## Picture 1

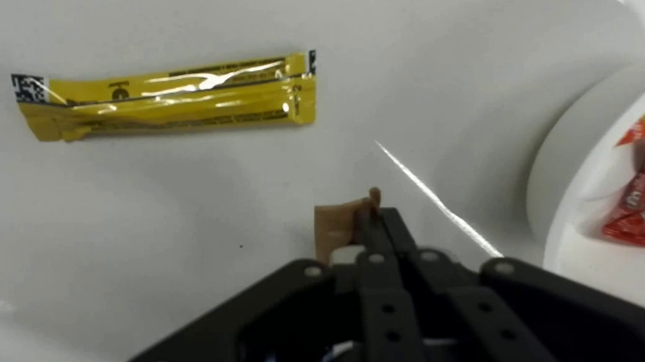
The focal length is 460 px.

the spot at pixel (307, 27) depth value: 0.177 m
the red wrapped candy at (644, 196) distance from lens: 0.250 m
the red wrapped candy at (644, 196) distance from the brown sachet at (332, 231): 0.182 m
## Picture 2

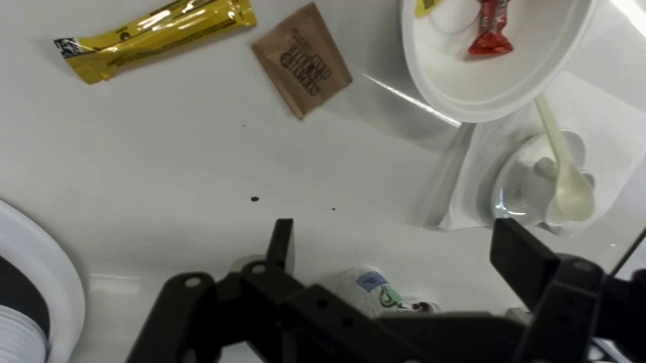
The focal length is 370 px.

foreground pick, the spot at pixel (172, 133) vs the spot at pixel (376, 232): the spot at pixel (172, 133)
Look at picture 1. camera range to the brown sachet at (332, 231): 0.174 m
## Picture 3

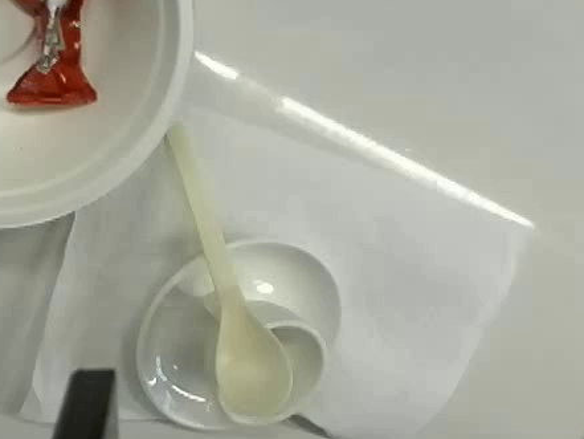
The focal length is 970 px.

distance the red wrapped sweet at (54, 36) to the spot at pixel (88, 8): 0.019 m
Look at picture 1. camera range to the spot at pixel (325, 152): 0.203 m
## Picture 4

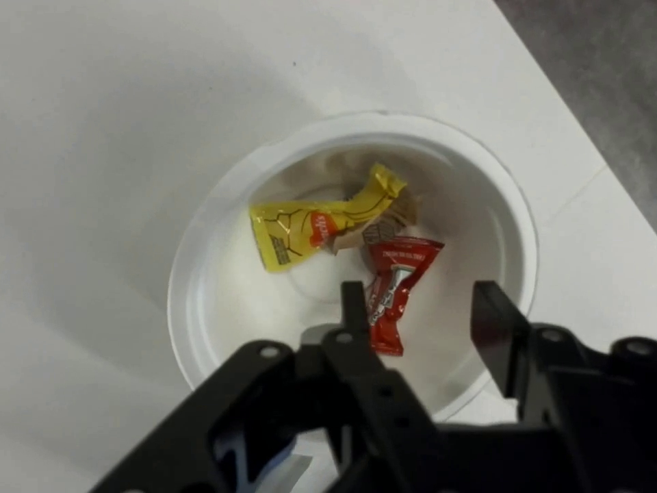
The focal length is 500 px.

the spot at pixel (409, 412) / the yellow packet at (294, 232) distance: 0.144 m
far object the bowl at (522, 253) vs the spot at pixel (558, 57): the spot at pixel (558, 57)
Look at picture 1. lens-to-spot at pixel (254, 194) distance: 0.203 m
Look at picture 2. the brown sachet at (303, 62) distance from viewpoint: 0.255 m
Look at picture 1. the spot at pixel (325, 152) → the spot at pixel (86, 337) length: 0.145 m
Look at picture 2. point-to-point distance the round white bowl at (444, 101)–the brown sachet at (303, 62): 0.100 m
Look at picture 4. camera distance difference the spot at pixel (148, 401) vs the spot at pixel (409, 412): 0.167 m
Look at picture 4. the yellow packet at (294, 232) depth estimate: 0.227 m
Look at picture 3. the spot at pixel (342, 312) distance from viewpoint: 0.560 m
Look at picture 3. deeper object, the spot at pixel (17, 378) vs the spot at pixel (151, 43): the spot at pixel (17, 378)
